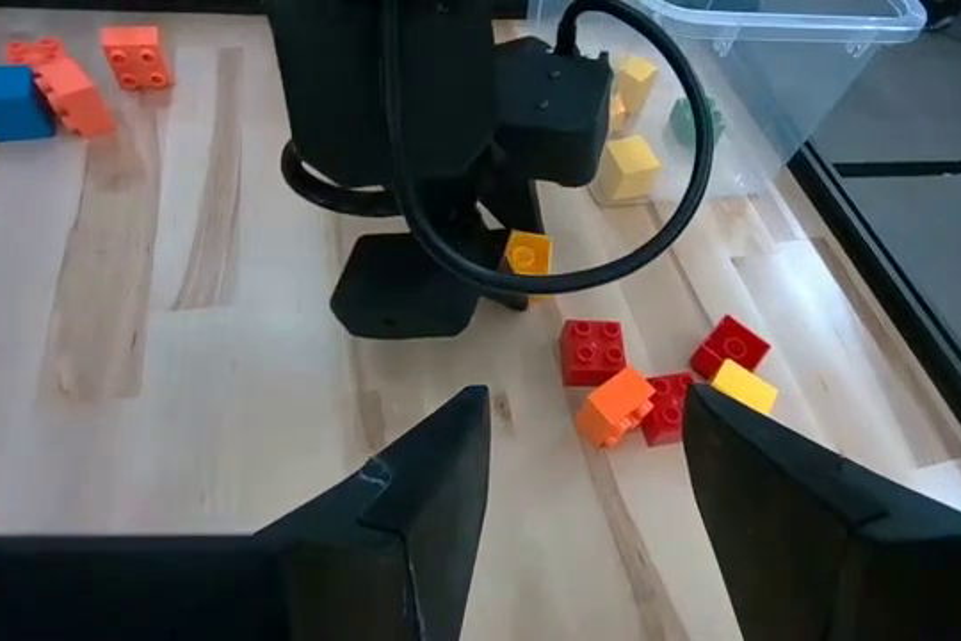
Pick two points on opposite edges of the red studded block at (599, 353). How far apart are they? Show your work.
True size ≈ 3.4 cm
Opposite edges: (561, 353), (623, 353)
Apparent size = 623 − 561 = 62 px
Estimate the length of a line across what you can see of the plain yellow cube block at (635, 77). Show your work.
True size ≈ 2.8 cm
Opposite edges: (624, 102), (644, 59)
Apparent size = √((644 − 624)² + (102 − 59)²) = 47 px
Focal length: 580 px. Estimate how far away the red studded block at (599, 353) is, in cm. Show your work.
Distance = focal length × true size ÷ apparent size = 580 × 3.4 ÷ 62 = 31.8 cm
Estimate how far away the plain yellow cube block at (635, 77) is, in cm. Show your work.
Distance = focal length × true size ÷ apparent size = 580 × 2.8 ÷ 47 = 34.6 cm
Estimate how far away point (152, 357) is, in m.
0.288
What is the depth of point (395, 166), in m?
0.172
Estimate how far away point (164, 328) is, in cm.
29.7
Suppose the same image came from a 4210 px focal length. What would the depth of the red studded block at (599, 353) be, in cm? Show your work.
Distance = focal length × true size ÷ apparent size = 4210 × 3.4 ÷ 62 = 230.9 cm
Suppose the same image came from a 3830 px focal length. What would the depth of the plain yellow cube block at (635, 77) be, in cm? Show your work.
Distance = focal length × true size ÷ apparent size = 3830 × 2.8 ÷ 47 = 228.2 cm
